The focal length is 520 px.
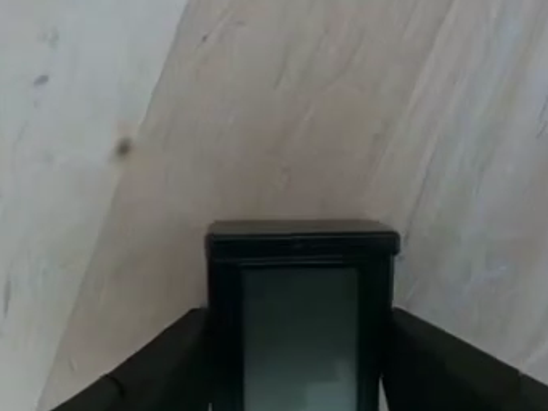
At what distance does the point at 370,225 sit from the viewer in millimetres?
93

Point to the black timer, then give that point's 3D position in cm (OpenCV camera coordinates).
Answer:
[299, 362], at (0.4, 2.8, 9.1)

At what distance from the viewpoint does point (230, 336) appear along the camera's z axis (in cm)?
8.9

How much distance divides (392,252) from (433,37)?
0.038m

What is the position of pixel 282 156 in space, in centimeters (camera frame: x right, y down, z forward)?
(0.1, -0.9, 9.4)

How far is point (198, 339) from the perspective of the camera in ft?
0.282

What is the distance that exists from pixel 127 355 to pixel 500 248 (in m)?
0.074

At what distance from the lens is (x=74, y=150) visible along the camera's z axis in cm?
9.1

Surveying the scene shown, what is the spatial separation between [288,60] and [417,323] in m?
0.052

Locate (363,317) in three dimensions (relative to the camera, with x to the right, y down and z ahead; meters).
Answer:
(0.016, 0.020, 0.091)

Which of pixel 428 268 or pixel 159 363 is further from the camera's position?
pixel 428 268

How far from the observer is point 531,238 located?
100 mm

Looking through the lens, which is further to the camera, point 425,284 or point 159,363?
point 425,284

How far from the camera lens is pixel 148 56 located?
3.54 inches

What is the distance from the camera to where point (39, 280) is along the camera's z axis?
94 mm

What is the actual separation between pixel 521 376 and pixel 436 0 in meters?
0.062

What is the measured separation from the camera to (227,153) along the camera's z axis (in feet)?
0.306
